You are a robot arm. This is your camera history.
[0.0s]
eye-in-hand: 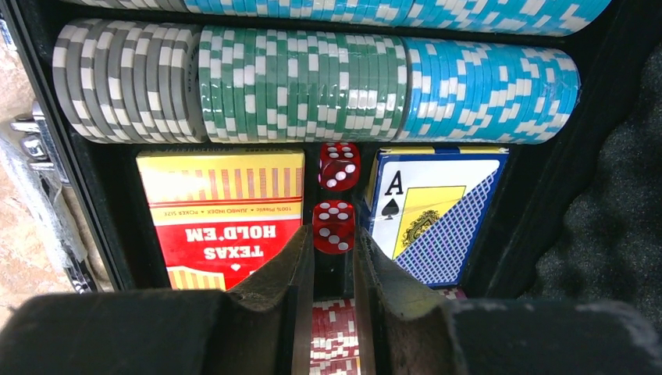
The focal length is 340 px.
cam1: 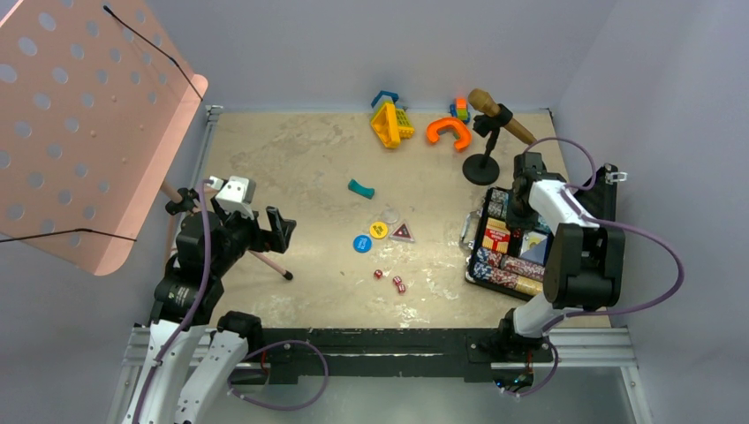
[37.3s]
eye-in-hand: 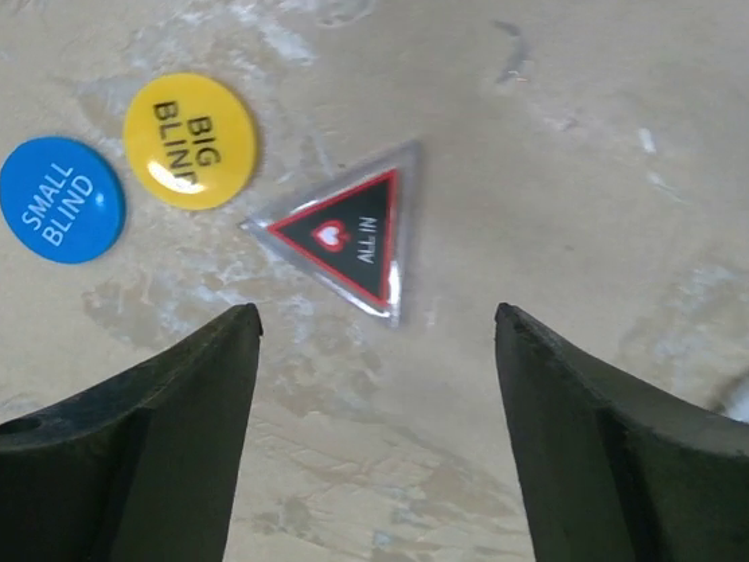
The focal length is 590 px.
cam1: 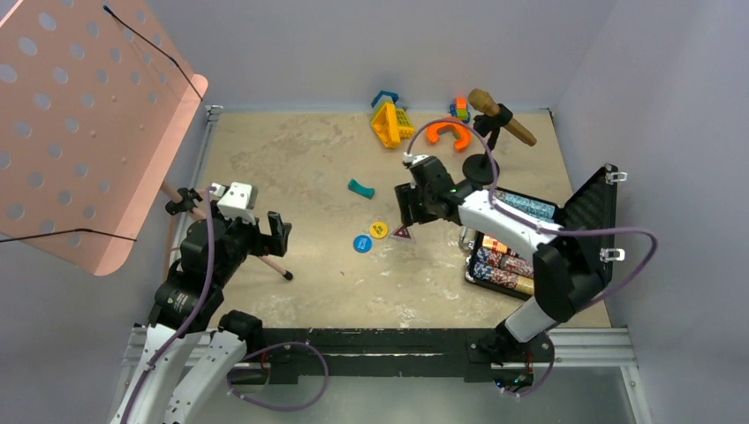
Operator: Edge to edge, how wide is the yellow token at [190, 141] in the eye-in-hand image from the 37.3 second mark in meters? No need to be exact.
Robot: ~0.05 metres
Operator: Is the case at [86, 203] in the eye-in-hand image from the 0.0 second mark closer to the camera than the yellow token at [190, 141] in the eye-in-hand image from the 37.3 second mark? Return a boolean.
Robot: true
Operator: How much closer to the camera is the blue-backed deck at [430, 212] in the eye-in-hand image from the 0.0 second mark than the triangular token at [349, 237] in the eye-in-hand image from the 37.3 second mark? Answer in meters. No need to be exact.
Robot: 0.04 metres
